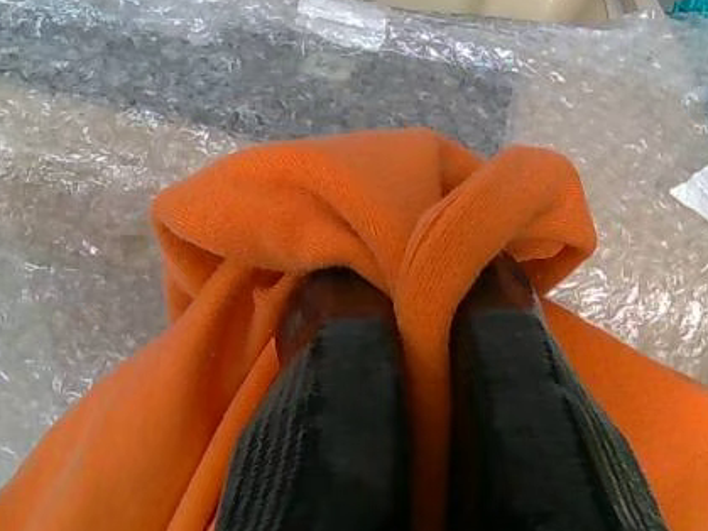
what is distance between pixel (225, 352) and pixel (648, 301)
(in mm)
173 millimetres

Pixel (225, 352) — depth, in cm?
10 centimetres

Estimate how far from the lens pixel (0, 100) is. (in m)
0.24 metres

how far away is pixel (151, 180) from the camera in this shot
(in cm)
23 centimetres

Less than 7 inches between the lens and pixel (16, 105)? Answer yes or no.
no

